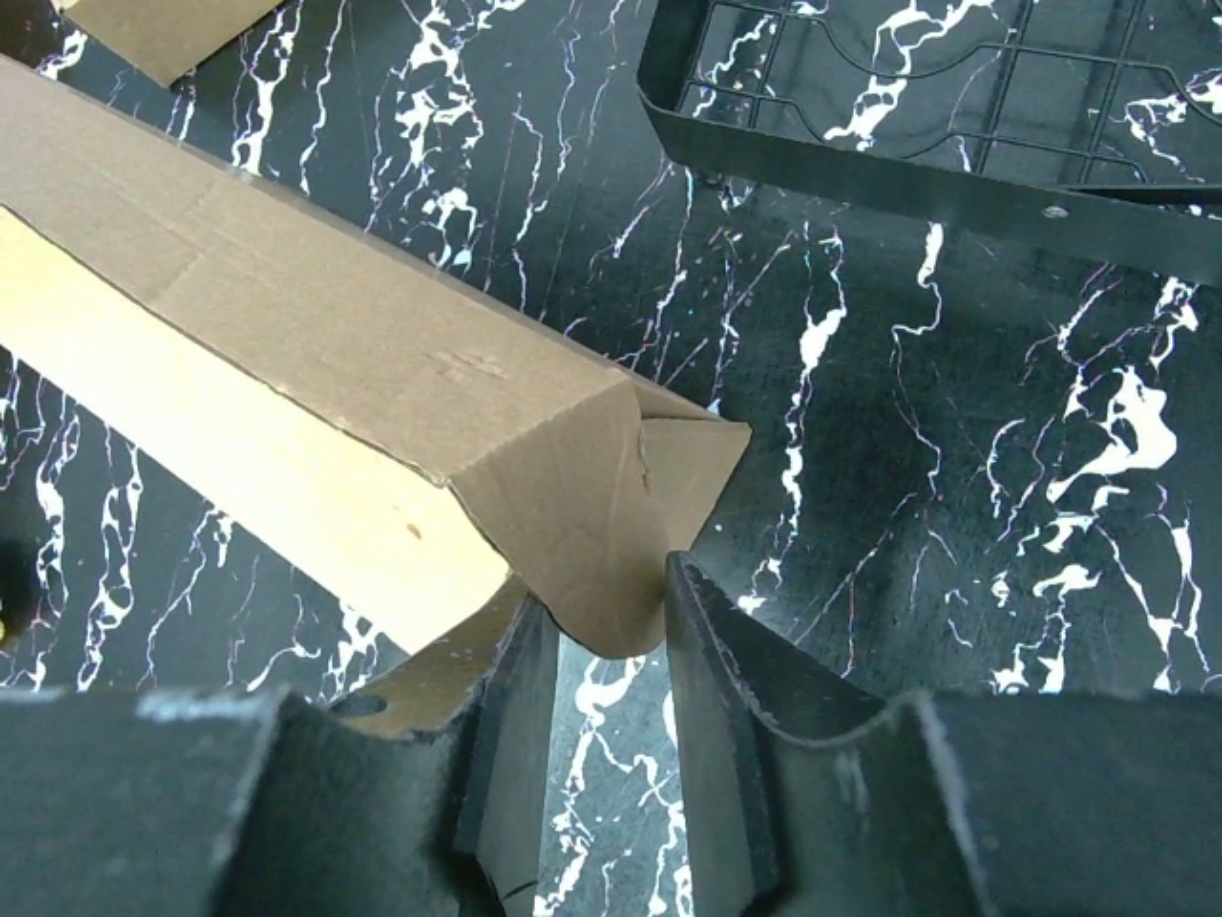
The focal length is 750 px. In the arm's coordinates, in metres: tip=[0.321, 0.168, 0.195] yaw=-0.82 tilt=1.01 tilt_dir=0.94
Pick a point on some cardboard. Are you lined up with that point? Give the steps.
Cardboard: pixel (405, 434)
Spot straight below the gripper: (609, 564)
Error right in the picture ≈ -0.021 m
Error up in the picture ≈ 0.021 m
Picture right, in the arm's axes = (cos(yaw), sin(yaw)) = (cos(-0.82), sin(-0.82)) = (0.682, -0.731)
Picture up, in the arm's axes = (-sin(yaw), cos(yaw)) = (0.731, 0.682)
Move = error right × picture right + error up × picture up = -0.021 × (0.682, -0.731) + 0.021 × (0.731, 0.682) = (0.001, 0.030) m
New position = tip + move = (0.321, 0.168) + (0.001, 0.030) = (0.322, 0.198) m
Length of the move = √(0.001² + 0.030²) = 0.030 m
Lined up (within 0.02 m)? 0.030 ≥ 0.02, so no
